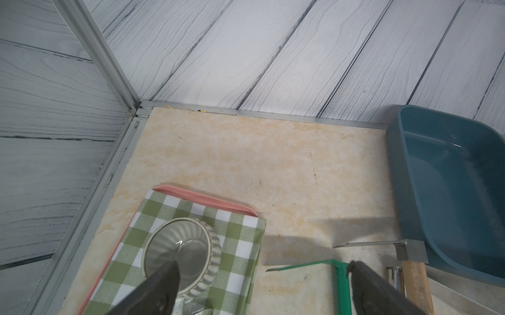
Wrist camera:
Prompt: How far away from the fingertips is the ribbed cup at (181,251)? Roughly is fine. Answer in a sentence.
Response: The gap between the jaw tips and the ribbed cup at (181,251) is about 24cm.

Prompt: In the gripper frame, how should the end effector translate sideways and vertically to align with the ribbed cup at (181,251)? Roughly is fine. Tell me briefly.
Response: Move 12cm to the left and 16cm down.

